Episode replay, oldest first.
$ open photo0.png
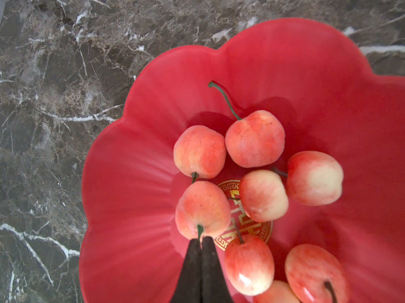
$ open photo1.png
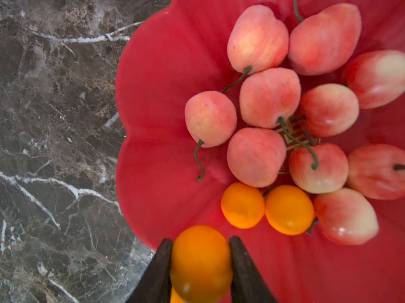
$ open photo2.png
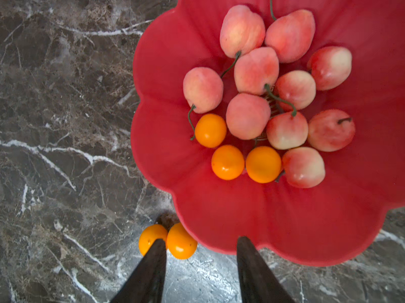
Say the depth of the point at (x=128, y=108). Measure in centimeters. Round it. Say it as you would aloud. twenty-two centimetres
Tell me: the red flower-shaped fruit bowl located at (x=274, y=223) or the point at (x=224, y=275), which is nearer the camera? the red flower-shaped fruit bowl located at (x=274, y=223)
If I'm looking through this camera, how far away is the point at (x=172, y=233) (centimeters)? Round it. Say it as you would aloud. eighteen centimetres
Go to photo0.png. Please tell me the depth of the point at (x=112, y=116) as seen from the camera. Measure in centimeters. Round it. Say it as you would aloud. twenty-one centimetres
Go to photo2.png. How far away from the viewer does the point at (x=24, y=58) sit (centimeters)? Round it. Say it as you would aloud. twenty-six centimetres
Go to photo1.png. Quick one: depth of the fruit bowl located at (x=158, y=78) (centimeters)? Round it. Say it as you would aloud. thirteen centimetres
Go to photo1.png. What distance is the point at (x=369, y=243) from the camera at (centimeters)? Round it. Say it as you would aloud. twelve centimetres
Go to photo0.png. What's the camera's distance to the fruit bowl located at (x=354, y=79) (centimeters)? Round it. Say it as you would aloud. nine centimetres
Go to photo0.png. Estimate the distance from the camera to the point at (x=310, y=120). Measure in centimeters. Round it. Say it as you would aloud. twelve centimetres
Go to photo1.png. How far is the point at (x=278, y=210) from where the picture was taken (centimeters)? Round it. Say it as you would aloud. twelve centimetres
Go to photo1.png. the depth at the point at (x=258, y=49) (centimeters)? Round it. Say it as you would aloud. eleven centimetres
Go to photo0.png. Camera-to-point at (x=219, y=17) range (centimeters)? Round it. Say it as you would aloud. seventeen centimetres
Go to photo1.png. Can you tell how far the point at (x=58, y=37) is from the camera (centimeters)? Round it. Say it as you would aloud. twenty centimetres
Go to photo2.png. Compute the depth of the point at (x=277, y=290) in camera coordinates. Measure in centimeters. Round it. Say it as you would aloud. six centimetres
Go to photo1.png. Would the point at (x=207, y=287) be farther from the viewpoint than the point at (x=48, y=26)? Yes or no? no
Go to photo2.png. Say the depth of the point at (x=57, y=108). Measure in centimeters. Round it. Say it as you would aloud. twenty-five centimetres
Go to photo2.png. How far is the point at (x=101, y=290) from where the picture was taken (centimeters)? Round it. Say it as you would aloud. twenty-two centimetres
